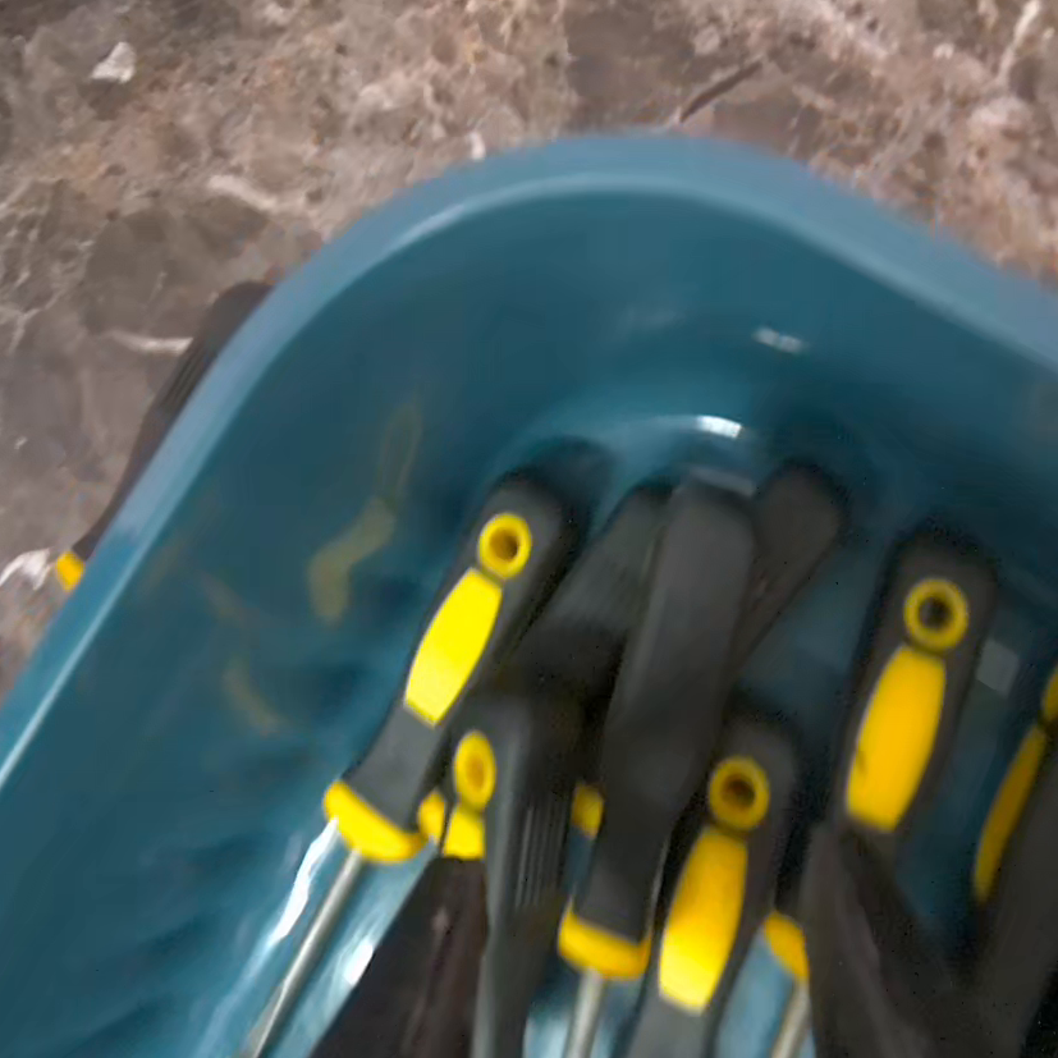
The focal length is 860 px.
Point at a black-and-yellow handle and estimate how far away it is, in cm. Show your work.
Position in the image: (521, 537)
Edge pixels: (357, 852), (548, 493)
Size in the image = √((548 − 357)² + (852 − 493)²) = 407 px
Physical size ≈ 6.1 cm
Depth = focal length × physical size ÷ size in the image = 860 × 6.1 ÷ 407 = 12.9 cm
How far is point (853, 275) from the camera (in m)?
0.081
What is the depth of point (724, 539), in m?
0.118
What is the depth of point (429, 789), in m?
0.136
